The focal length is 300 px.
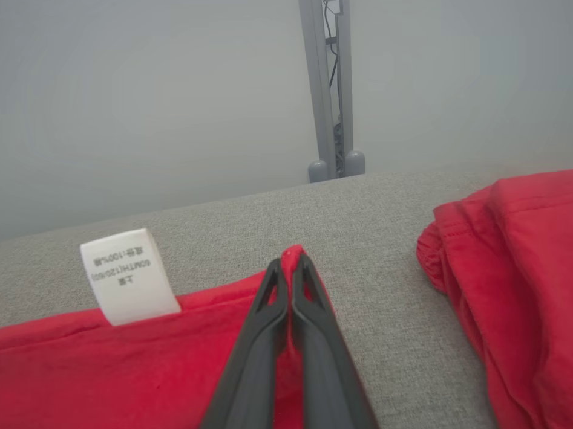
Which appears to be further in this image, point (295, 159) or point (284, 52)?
point (295, 159)

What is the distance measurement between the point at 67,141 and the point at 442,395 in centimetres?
68.9

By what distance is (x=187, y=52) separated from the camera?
487 mm

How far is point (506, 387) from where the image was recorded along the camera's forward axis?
0.387 feet

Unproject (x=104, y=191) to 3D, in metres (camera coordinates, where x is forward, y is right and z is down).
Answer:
(0.636, -0.387, -0.049)

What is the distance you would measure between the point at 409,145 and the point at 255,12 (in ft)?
1.18

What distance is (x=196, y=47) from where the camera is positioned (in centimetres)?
48.4

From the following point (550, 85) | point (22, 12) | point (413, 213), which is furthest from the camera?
point (550, 85)

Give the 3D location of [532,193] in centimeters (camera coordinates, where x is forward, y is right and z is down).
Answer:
(13.9, 11.6, -1.0)

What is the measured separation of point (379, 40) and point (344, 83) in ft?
0.26

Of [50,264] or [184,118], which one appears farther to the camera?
[184,118]

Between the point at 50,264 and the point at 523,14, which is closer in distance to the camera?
the point at 50,264

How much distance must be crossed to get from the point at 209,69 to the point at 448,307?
49.3cm

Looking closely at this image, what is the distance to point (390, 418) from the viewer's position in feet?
0.44

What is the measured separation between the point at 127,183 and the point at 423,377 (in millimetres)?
643

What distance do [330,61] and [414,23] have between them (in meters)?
0.14

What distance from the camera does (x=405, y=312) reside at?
0.578 feet

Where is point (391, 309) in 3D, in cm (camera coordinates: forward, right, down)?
(18.0, 6.5, 5.9)

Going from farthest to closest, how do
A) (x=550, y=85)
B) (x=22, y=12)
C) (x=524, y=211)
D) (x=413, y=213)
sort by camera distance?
(x=550, y=85), (x=22, y=12), (x=413, y=213), (x=524, y=211)

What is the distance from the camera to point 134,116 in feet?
1.78

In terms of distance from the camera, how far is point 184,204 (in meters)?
0.66

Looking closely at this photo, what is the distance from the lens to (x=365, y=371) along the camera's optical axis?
0.15 meters

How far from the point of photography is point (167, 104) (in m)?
0.53
